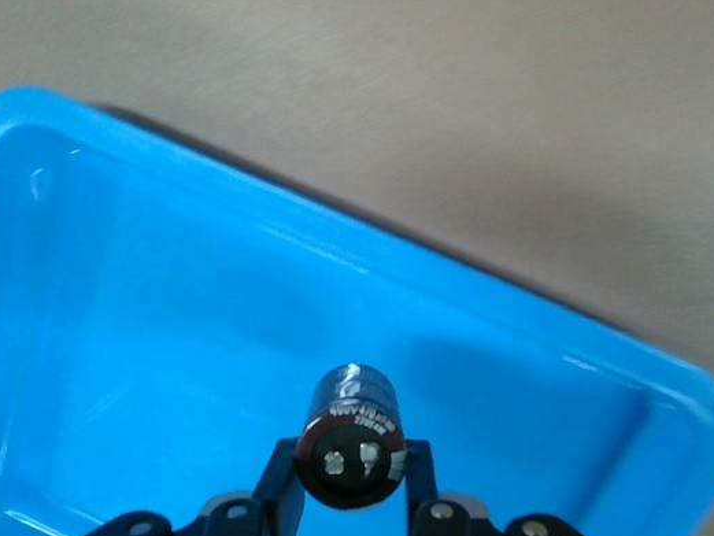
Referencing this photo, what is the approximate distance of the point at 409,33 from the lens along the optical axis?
0.680 feet

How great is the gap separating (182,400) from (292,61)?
0.546 ft

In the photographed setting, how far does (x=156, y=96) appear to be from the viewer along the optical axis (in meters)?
0.231

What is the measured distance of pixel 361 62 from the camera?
0.213 metres

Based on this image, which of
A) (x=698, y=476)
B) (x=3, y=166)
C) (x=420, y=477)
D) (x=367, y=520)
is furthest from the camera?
(x=367, y=520)

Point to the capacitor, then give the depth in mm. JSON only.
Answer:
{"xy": [348, 437], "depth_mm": 143}

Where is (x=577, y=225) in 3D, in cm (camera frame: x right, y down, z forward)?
(8.9, -1.7, 21.1)

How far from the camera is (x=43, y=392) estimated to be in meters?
0.277

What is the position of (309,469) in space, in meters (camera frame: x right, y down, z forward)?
(-0.013, 0.055, 0.144)

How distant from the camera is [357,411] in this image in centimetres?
14.4

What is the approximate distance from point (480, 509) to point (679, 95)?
166mm

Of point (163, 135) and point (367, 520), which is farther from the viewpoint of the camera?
point (367, 520)

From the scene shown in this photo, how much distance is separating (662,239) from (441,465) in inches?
5.49

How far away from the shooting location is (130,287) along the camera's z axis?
0.833 ft

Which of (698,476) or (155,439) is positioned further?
(155,439)

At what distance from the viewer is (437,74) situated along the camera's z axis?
20.8 cm

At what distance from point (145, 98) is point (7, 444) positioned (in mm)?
201

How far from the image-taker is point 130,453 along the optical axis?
0.276 meters
